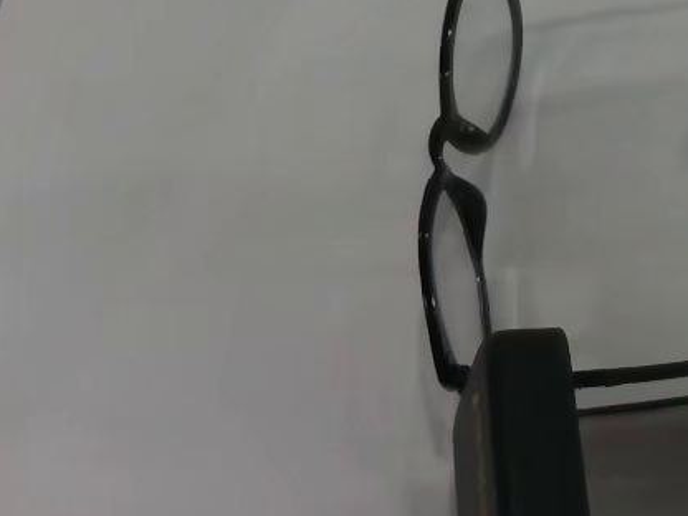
point 192,166 camera distance: 0.363 m
nearest pick (point 351,354, point 91,240): point 351,354
point 665,245 depth value: 0.282 m
